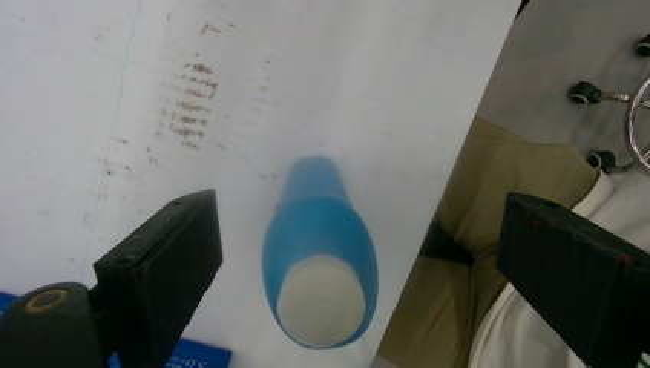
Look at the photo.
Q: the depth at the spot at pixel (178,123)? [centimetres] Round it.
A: 29 cm
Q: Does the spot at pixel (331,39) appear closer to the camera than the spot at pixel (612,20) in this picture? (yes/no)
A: Yes
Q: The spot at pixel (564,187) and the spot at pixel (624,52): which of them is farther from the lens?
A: The spot at pixel (624,52)
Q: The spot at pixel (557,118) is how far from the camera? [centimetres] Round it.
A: 100 cm
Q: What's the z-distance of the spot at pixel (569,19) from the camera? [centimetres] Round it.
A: 95 cm
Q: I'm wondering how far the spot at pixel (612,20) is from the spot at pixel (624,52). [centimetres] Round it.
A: 10 cm
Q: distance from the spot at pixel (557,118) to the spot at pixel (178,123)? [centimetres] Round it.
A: 111 cm
